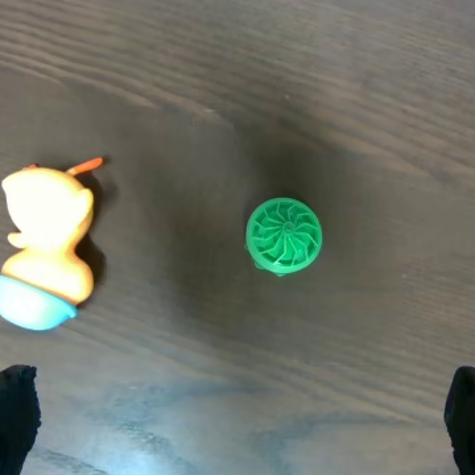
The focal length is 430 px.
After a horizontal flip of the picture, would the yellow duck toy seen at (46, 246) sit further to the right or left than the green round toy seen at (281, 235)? right
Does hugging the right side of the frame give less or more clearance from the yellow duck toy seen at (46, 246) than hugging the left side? more
